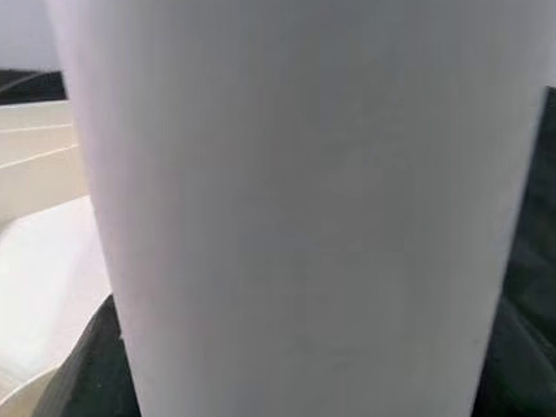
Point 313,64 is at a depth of 1.8 inches.
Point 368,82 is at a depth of 1.8 inches.
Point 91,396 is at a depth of 2.3 inches.
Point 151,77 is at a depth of 1.9 inches.
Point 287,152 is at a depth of 1.9 inches.
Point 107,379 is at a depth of 2.3 inches.
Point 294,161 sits 1.9 inches from the camera.
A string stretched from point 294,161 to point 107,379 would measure 1.3 inches.
